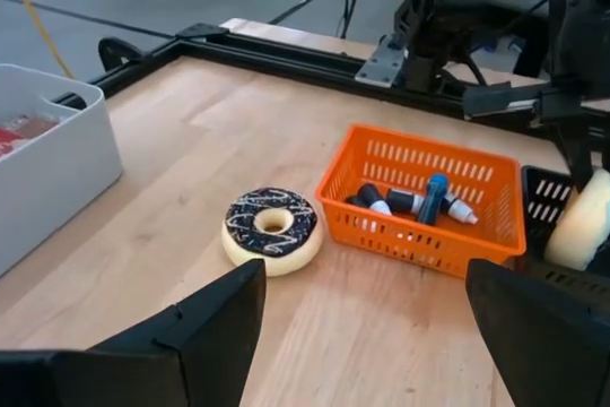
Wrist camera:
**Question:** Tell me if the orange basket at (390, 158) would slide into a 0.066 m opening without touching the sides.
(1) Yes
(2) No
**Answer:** 2

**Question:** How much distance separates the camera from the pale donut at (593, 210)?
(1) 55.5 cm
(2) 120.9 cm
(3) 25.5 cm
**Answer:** 3

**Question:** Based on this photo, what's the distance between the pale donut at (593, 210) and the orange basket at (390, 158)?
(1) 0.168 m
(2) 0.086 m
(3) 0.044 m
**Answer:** 1

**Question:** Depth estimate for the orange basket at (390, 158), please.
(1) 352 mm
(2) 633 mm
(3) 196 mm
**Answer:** 1

